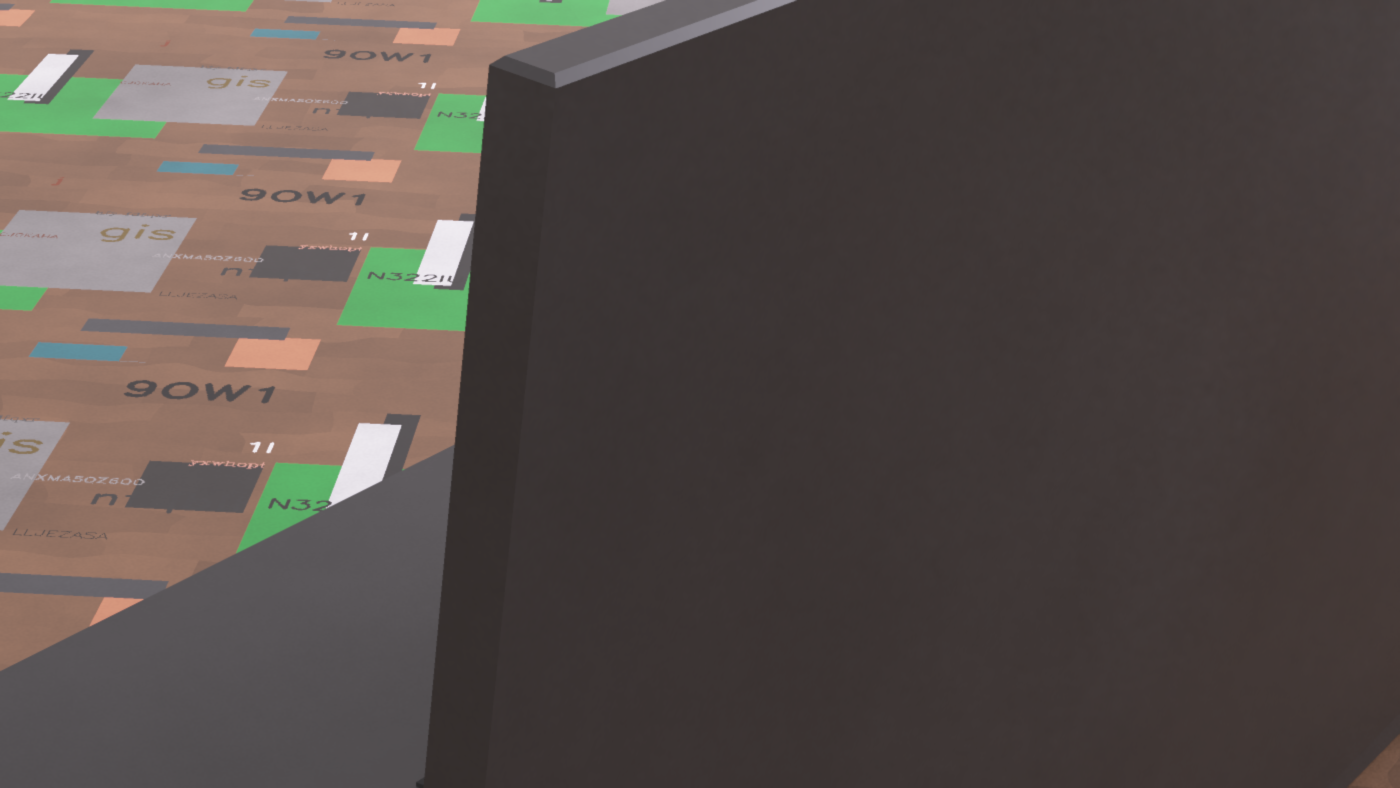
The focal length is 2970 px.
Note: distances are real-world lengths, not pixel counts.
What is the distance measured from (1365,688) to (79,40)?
2.153 ft

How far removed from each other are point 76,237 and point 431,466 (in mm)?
229

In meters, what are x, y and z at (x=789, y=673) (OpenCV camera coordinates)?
(0.011, 0.035, 0.368)

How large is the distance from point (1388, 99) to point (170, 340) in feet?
1.43

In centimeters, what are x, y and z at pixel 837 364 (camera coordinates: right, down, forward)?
(1.6, -0.3, 35.0)

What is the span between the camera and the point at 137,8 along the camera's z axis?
1.16 metres

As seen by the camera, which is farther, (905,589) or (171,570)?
(171,570)

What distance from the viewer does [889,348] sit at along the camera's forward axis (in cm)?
36.1

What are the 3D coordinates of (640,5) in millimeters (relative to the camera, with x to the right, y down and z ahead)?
(-24, -155, 1186)

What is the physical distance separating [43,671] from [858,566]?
29.9cm

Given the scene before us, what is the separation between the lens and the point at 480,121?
1.03 metres

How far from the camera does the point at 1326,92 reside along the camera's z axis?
462 millimetres

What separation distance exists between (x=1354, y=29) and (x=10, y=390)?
0.44m

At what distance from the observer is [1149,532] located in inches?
18.20

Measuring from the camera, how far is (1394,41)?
1.580ft

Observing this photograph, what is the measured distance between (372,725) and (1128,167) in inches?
10.20

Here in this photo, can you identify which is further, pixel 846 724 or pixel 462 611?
pixel 846 724

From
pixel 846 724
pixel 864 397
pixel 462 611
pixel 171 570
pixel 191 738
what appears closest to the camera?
pixel 462 611

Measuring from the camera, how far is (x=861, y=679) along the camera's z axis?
388mm

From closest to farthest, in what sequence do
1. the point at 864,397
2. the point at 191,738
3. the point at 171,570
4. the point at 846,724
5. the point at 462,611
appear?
1. the point at 462,611
2. the point at 864,397
3. the point at 846,724
4. the point at 191,738
5. the point at 171,570

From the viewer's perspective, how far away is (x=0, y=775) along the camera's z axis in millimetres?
585

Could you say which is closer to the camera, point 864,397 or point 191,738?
point 864,397

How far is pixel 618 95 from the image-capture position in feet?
0.95
